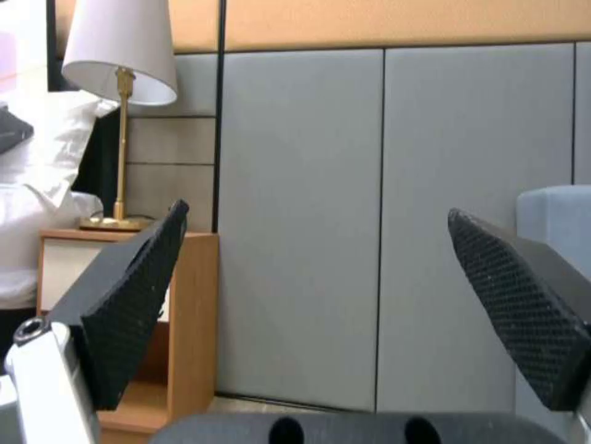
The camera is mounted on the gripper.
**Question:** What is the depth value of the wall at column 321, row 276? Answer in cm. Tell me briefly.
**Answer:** 101.2 cm, roughly.

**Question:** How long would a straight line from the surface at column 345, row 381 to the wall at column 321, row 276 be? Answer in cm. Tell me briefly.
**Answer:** Approximately 27.5 cm.

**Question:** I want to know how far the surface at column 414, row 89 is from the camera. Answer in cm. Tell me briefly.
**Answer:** It's roughly 95.9 cm from the lens.

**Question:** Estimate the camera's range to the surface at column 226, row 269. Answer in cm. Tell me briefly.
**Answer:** Around 105.6 cm.

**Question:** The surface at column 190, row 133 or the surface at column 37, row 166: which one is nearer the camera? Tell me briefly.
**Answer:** The nearer one is the surface at column 37, row 166.

